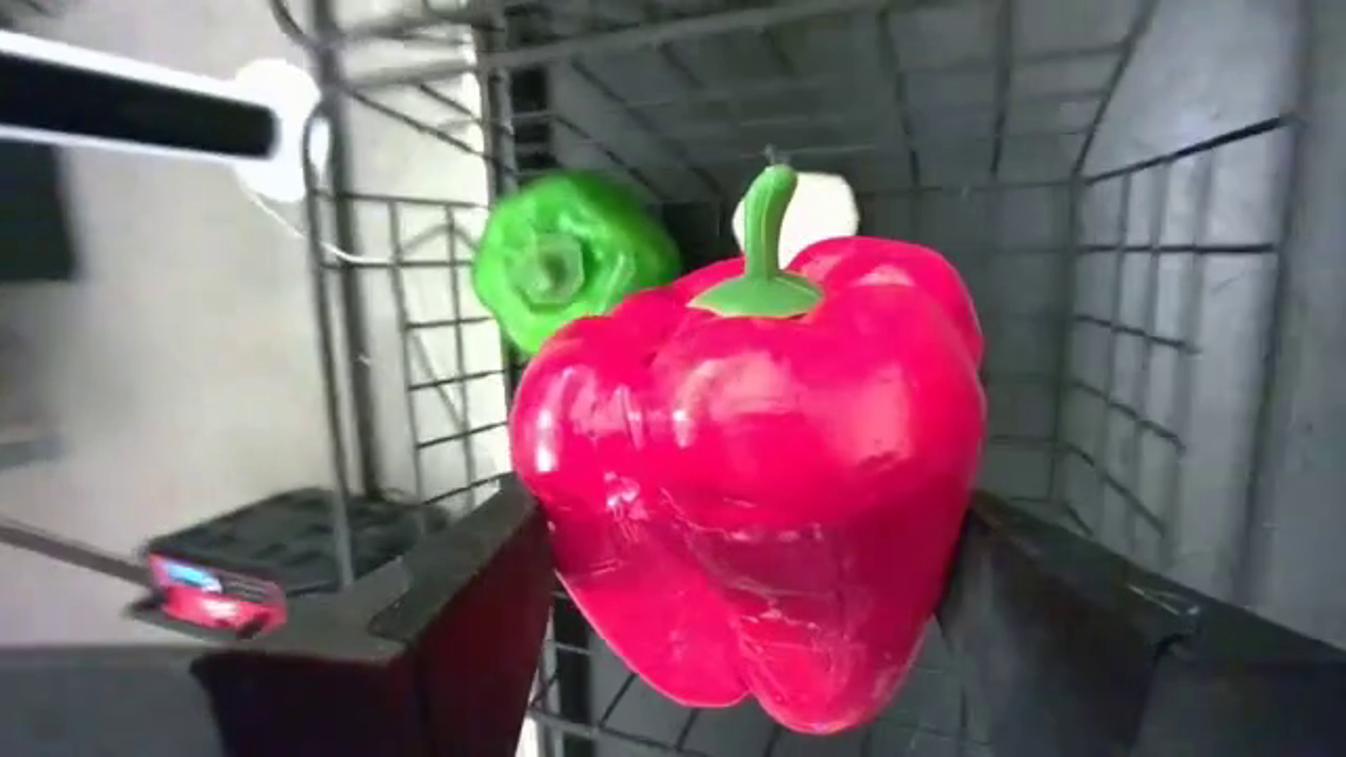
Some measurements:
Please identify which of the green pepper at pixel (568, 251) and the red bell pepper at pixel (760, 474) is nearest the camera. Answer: The red bell pepper.
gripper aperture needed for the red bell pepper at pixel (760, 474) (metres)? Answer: 0.062 metres.
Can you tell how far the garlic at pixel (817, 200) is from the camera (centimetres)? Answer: 25.1 centimetres.
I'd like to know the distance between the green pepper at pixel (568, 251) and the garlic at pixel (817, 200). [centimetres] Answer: 9.4 centimetres.
